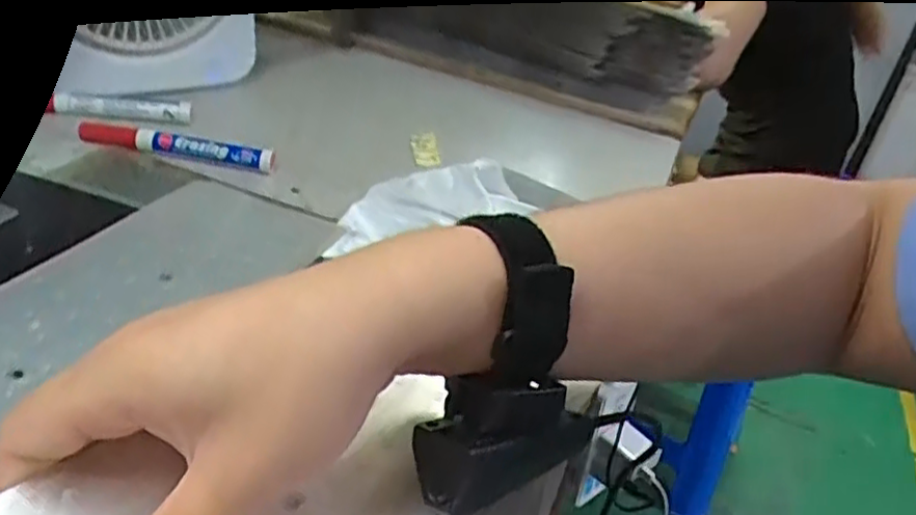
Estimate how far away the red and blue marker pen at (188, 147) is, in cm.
51.5
